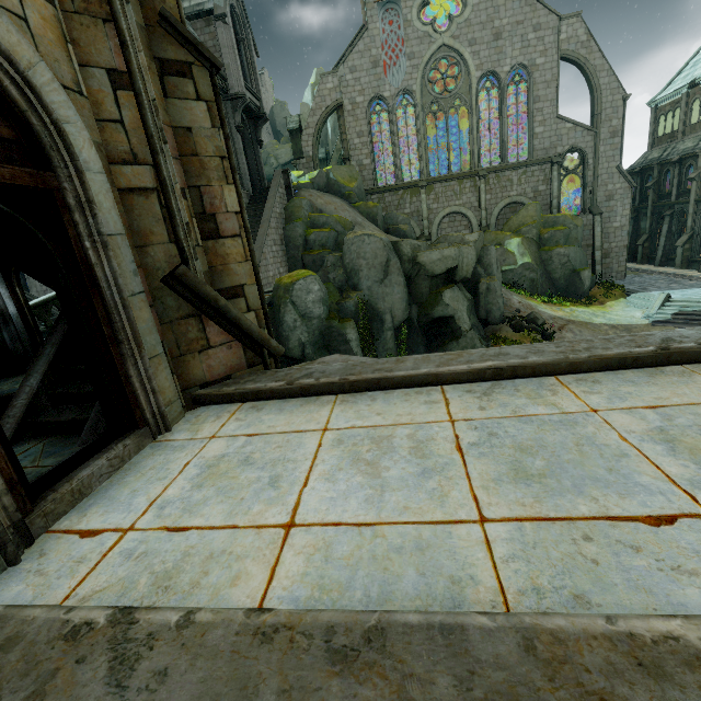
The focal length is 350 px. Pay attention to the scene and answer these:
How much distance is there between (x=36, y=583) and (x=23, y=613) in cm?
62

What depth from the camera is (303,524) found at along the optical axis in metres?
2.47

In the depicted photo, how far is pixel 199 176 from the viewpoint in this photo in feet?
20.0

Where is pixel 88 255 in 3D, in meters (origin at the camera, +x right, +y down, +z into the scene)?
(-2.56, -0.93, 3.42)

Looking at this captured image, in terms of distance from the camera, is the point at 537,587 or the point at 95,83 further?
the point at 95,83

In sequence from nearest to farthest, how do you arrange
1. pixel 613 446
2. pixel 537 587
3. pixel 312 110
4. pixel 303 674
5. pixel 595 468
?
1. pixel 303 674
2. pixel 537 587
3. pixel 595 468
4. pixel 613 446
5. pixel 312 110

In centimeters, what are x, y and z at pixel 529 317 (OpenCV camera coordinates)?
(1115, -208, 2183)

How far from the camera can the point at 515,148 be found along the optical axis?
35.3 meters

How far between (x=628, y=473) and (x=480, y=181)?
3207 cm

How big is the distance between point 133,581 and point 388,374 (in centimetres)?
302

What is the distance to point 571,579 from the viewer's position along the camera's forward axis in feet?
5.98

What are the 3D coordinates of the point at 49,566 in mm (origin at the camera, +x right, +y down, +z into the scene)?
(-2099, 1510, 2447)

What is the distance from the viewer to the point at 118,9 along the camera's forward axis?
3.67 m

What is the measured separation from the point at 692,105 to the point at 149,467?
1786 inches

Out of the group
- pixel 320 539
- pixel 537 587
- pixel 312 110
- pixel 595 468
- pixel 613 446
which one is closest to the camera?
pixel 537 587

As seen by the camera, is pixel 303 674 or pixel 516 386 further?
pixel 516 386

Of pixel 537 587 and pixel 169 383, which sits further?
pixel 169 383

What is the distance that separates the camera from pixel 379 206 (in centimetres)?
2788

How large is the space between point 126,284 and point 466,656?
14.0 feet

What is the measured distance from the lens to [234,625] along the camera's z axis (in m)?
1.62

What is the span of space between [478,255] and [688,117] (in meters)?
26.3

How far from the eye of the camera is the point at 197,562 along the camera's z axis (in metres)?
2.29

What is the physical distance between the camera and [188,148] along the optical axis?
19.5ft
